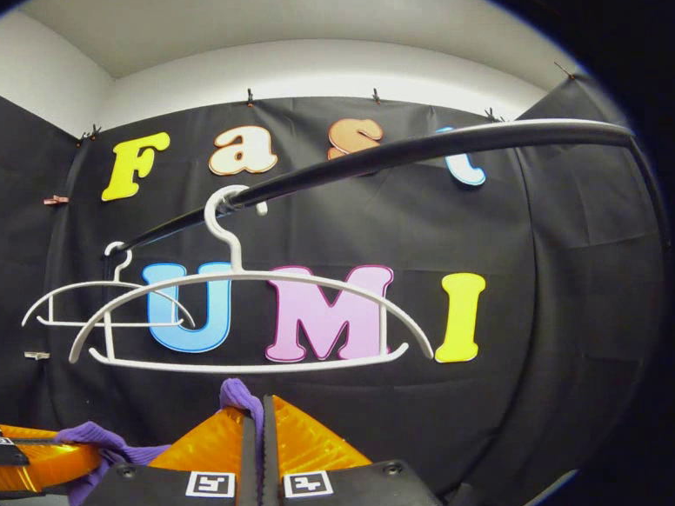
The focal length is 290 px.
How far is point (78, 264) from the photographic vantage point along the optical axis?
67.1 centimetres

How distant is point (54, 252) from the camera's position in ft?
2.106

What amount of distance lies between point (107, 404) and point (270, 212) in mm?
958

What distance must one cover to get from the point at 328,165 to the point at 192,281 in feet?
0.511

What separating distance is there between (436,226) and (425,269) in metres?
0.160

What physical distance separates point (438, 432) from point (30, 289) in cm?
160.8

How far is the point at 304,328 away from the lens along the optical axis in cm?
71.7

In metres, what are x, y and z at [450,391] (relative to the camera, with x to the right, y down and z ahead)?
(0.392, 0.465, 0.729)

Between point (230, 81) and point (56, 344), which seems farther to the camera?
point (230, 81)

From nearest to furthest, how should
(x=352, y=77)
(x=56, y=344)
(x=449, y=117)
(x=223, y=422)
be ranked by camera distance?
(x=223, y=422) → (x=56, y=344) → (x=449, y=117) → (x=352, y=77)

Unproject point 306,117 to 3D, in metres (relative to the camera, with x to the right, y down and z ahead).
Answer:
(-0.076, -0.554, 0.898)

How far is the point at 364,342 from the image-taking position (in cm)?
72.3

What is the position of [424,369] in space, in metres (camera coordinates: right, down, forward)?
(0.282, 0.373, 0.733)

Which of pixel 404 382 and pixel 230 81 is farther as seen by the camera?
pixel 230 81

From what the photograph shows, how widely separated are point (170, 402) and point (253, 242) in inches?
24.63

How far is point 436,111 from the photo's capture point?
3.216ft

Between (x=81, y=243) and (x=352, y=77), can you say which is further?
(x=352, y=77)

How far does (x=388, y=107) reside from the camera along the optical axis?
0.953 meters

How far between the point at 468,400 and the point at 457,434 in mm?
150

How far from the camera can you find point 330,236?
798mm

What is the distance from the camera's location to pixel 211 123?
2.811 ft

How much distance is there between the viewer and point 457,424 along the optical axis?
708 mm

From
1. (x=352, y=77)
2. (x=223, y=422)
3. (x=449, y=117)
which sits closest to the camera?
(x=223, y=422)
